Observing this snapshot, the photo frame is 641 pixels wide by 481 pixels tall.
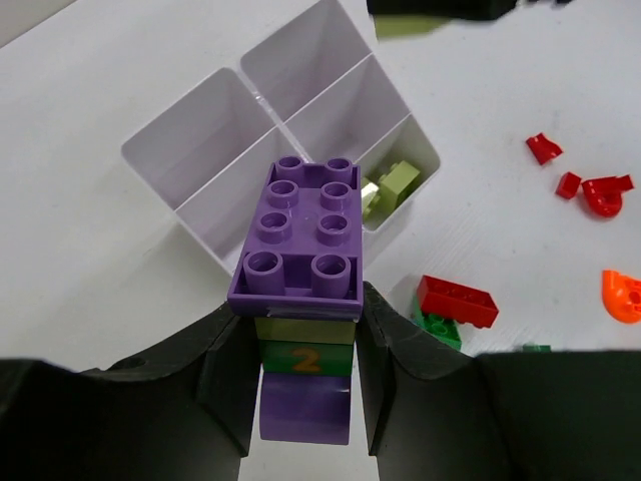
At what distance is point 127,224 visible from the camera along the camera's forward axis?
0.365 m

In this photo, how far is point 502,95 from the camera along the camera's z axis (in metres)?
0.431

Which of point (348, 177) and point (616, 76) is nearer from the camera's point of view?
point (348, 177)

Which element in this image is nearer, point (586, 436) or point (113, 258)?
point (586, 436)

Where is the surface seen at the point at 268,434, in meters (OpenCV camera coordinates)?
(-0.018, 0.064, 0.132)

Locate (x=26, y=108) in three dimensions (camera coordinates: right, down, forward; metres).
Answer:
(-0.295, -0.137, 0.385)

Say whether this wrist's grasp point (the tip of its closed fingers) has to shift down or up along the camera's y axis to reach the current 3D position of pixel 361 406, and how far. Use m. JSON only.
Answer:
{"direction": "down", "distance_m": 0.124}

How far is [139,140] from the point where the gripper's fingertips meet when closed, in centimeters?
17.2

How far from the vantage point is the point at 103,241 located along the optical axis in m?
0.360

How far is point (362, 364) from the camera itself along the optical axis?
0.109 meters

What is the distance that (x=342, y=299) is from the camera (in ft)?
0.312

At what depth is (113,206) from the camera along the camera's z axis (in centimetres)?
36.8

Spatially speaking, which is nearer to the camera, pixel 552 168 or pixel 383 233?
pixel 383 233

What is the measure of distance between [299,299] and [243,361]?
0.027 m

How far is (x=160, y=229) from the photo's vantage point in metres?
0.366

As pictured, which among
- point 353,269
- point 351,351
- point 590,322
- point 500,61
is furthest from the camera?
point 500,61

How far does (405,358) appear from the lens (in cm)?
7.5

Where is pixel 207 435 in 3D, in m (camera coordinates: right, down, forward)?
(-0.022, 0.037, 0.075)

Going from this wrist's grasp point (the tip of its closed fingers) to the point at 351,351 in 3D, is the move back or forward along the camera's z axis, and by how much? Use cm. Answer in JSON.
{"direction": "back", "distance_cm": 2.8}

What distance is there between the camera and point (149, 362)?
0.073 metres

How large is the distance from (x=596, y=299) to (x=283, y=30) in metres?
0.375

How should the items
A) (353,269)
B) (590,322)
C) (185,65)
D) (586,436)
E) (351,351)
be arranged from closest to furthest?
1. (586,436)
2. (353,269)
3. (351,351)
4. (590,322)
5. (185,65)

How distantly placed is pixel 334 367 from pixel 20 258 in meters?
0.357

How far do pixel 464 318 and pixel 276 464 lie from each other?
20.0 cm

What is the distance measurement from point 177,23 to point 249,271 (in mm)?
437

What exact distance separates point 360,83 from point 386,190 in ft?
0.303

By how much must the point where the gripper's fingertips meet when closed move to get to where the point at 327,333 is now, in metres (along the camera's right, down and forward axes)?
(0.007, 0.009, -0.034)
